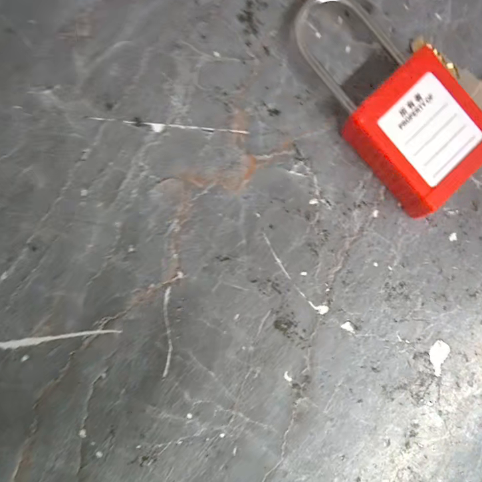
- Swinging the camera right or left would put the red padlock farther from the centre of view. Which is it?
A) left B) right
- A)
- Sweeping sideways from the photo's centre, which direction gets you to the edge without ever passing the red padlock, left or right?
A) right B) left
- B)
